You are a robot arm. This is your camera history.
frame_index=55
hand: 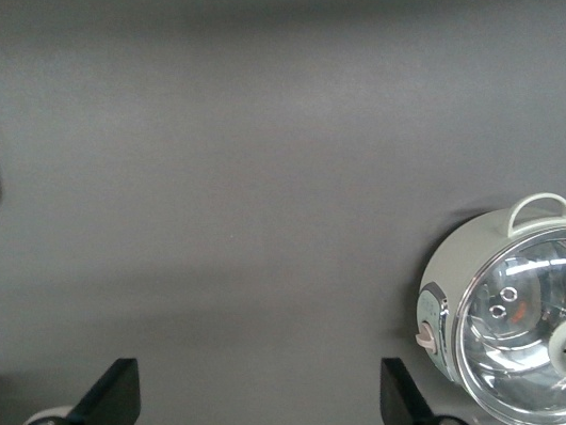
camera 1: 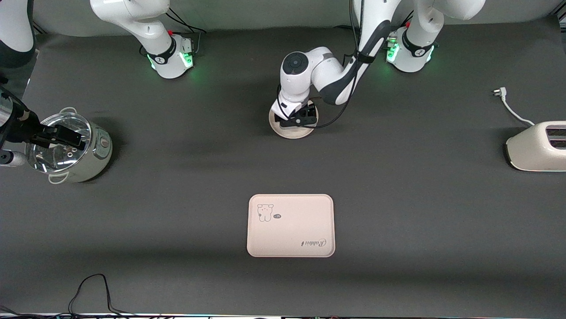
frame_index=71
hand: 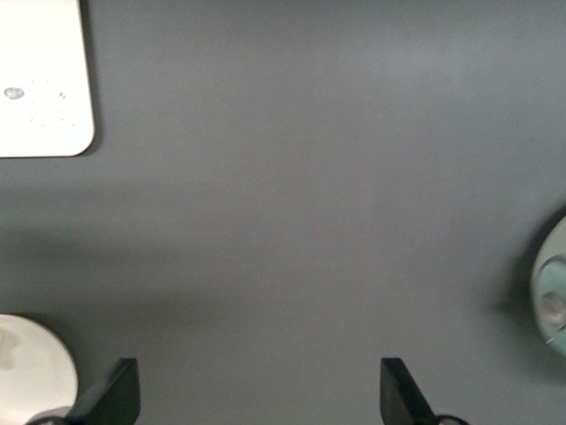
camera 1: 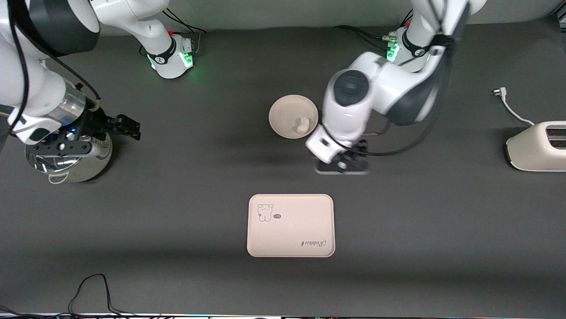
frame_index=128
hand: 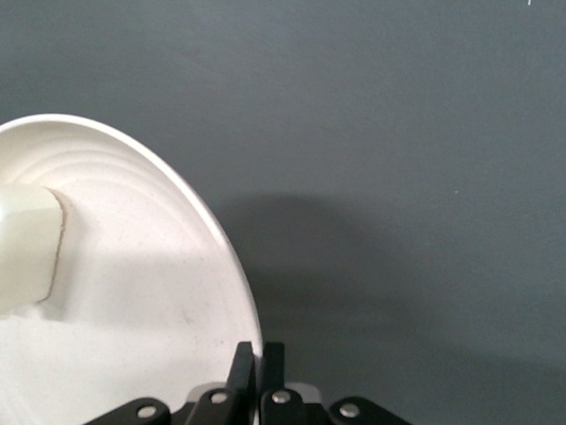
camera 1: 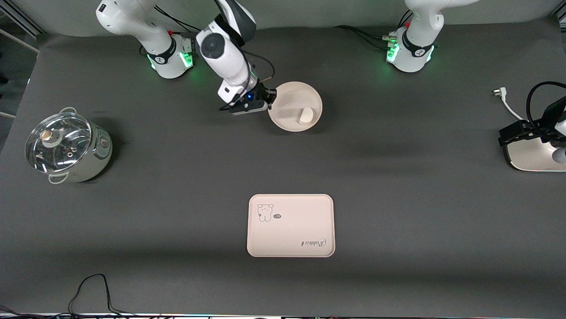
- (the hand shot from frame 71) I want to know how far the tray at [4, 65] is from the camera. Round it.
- I'd say 52 centimeters.
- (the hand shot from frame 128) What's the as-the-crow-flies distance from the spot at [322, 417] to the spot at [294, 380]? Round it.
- 20 centimeters or so.
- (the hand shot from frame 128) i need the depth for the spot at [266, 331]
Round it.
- 30 centimeters, roughly.
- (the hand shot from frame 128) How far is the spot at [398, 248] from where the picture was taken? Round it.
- That's 27 centimeters.
